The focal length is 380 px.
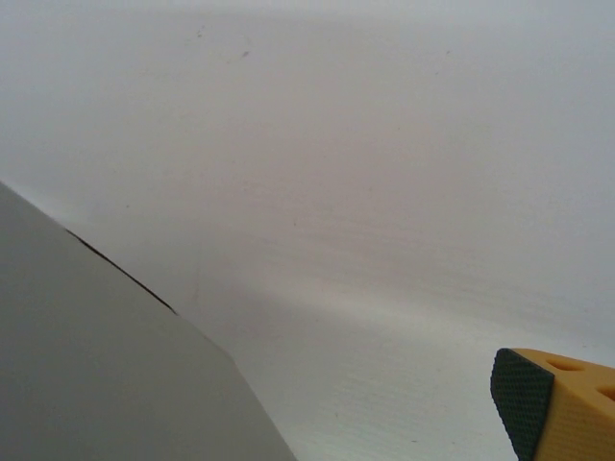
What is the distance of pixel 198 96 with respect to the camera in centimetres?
22.5

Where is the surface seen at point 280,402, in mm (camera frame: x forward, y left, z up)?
(179, 14, -83)

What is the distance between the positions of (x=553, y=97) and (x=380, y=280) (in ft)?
0.410

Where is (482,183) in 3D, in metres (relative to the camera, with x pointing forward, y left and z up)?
(0.182, -0.084, 0.022)

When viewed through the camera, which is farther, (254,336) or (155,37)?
(155,37)

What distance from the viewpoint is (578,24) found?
0.189 meters

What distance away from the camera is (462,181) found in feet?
0.604

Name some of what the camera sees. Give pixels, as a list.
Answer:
- grey panel [96, 365]

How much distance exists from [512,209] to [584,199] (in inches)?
1.24

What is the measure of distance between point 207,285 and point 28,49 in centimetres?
22.2

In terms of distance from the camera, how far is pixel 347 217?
0.192m

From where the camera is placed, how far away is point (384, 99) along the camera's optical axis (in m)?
0.201

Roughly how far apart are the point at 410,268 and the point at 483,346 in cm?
4.7

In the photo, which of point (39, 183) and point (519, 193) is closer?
point (519, 193)

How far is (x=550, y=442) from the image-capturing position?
0.245ft

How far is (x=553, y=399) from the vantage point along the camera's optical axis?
0.240 feet

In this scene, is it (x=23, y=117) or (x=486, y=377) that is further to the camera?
(x=23, y=117)

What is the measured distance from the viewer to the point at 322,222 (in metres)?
0.194
